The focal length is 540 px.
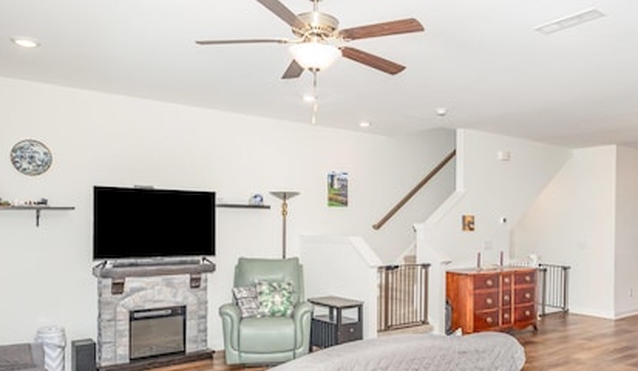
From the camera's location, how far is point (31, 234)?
5007 millimetres

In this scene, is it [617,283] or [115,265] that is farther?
[617,283]

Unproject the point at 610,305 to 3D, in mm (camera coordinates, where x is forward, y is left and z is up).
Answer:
(7987, -4449, -1824)

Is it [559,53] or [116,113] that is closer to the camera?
[559,53]

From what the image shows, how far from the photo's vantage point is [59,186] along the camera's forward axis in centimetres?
514

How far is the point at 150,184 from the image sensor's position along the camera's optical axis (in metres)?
5.61

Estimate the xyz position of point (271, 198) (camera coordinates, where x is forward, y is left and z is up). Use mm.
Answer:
(6440, 562, -157)

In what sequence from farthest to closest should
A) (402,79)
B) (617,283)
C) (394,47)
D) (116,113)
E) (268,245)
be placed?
(617,283), (268,245), (116,113), (402,79), (394,47)

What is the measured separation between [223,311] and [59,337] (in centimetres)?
140

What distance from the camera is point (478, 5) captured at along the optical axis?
9.70 feet

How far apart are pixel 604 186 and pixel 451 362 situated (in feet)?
22.1

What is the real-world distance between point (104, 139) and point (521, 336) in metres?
5.43

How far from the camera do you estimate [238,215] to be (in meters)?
6.18

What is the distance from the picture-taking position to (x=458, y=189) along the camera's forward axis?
7.16 metres

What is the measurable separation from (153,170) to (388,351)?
152 inches

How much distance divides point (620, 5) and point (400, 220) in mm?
5313

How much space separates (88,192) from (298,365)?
3830 millimetres

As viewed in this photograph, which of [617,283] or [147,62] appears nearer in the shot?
[147,62]

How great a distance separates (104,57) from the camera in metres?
4.17

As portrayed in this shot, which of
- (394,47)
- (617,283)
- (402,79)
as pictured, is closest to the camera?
(394,47)

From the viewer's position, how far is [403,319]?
645cm

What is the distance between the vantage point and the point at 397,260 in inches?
314

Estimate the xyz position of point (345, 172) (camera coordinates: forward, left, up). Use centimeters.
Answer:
(713, -35, 17)
